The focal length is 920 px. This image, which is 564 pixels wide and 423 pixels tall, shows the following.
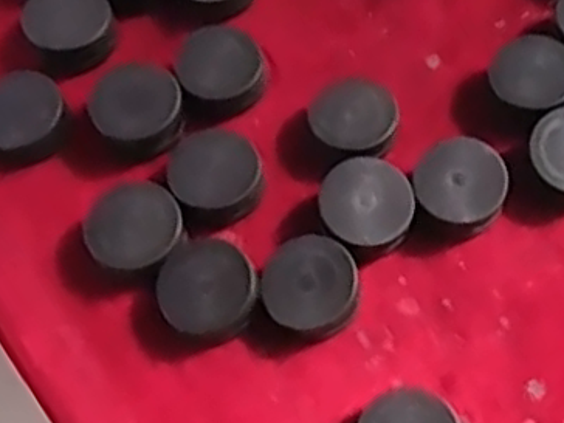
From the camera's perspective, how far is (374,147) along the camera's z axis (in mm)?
331

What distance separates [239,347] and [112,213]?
0.213 ft

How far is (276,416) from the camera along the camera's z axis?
0.309 meters

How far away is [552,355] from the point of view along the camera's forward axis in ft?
1.019

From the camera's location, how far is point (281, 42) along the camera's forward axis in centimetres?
36.7

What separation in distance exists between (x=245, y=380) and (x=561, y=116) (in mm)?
147

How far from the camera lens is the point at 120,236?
0.321m

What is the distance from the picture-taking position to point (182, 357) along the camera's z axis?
320 millimetres

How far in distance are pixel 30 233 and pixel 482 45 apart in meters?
0.188

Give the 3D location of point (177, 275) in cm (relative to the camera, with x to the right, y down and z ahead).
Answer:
(-3.5, 2.1, 31.6)

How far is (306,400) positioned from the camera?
311 millimetres

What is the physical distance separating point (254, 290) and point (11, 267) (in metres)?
0.093

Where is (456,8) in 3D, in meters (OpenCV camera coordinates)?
(0.071, -0.082, 0.367)

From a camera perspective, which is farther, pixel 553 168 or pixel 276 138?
pixel 276 138

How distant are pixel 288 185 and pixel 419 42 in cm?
8.1

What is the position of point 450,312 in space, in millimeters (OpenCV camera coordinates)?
(59, 35, 319)

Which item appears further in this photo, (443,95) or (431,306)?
(443,95)

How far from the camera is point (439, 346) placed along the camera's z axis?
315 mm

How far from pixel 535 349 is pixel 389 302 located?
0.053 m

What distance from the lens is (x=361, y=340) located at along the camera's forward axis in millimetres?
318

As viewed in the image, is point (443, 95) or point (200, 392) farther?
point (443, 95)
